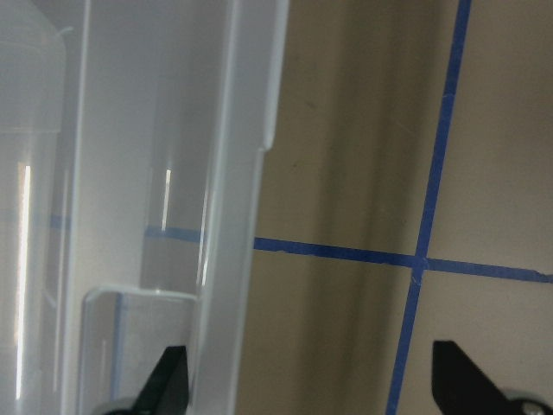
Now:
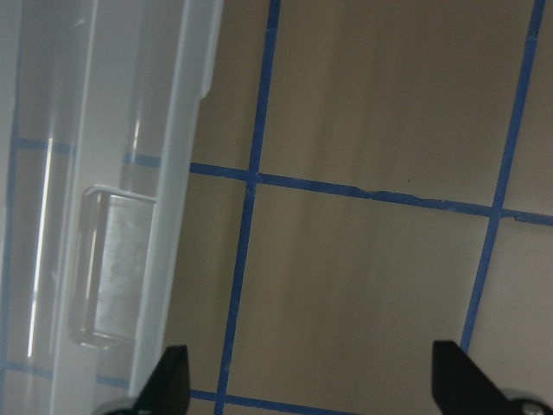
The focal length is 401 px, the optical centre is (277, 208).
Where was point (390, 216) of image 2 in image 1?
out of view
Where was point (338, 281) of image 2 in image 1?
[509, 375]
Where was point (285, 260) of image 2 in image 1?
hidden
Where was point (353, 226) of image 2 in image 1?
[529, 313]
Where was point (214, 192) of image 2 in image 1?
[374, 281]
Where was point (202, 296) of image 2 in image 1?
[354, 401]
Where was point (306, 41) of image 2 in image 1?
[487, 110]
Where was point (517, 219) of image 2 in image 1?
out of view
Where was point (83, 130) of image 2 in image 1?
[219, 213]
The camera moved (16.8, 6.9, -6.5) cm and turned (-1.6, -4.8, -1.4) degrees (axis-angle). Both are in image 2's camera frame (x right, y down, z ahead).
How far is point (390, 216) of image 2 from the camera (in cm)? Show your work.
In image 1: out of view, so can't triangulate
Depth by eye ≈ 38.7 cm
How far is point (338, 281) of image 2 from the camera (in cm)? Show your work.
In image 1: (509, 375)
Lens distortion: small
Without the rotation = (509, 375) rotated by (1.6, 4.8, 1.4) degrees = (549, 377)
Parallax in x = 549 - 338 = 211 px
Pixels from centre = 549 - 277 = 272 px
Depth = (focal length × move right - pixels from centre × move ahead) / parallax = (401 × 16.8 - 272 × (-6.5)) / 211 = (6736.8 - (-1768)) / 211 = 8504.8 / 211 = 40.3 cm
